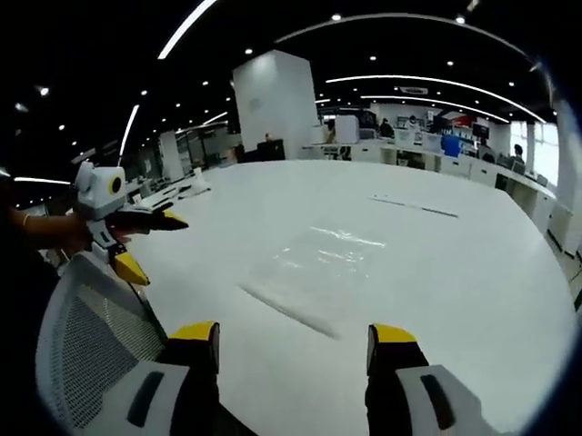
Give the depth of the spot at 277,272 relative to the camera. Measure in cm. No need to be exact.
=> Around 31cm.
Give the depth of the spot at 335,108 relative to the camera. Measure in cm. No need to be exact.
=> Around 473cm.
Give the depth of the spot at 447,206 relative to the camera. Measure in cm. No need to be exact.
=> Around 44cm.
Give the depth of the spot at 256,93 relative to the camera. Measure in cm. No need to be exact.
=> Around 236cm.
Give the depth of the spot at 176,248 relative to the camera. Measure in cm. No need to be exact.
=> Around 41cm.
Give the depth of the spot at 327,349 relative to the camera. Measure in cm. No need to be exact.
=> Around 18cm.
